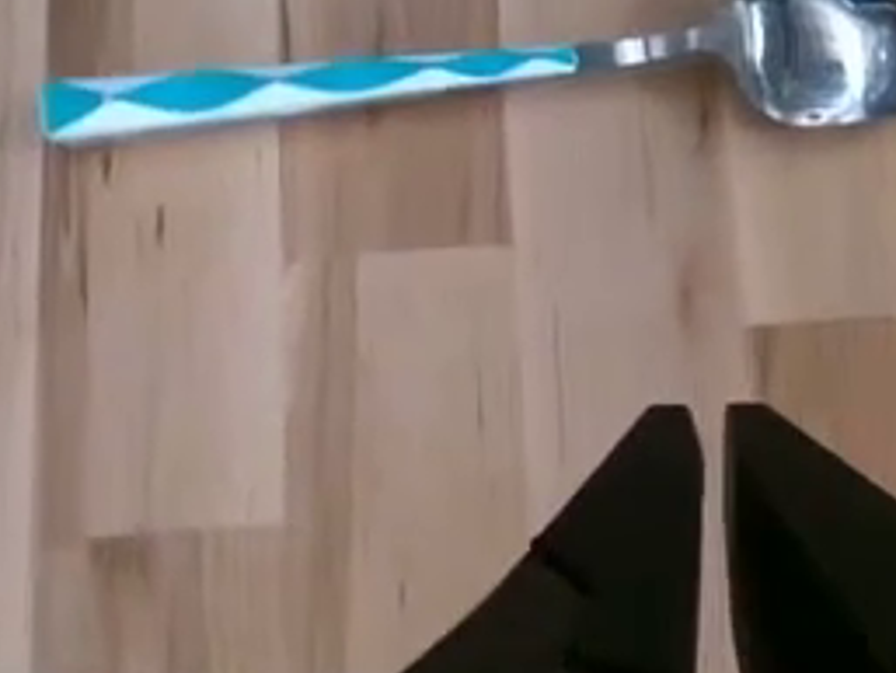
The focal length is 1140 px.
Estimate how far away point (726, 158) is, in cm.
23.1
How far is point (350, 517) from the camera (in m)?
0.208
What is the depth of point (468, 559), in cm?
20.9
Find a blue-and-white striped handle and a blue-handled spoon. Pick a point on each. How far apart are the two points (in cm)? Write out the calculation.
Blue-and-white striped handle: pixel (231, 95), depth ≈ 21.2 cm
Blue-handled spoon: pixel (821, 36), depth ≈ 23.1 cm
Offset across the image ≈ 11.5 cm
Depth offset = 23.1 - 21.2 = 1.9 cm
Distance = sqrt(offset across the image^2 + depth offset^2) = sqrt(11.5^2 + 1.9^2) = 11.7 cm
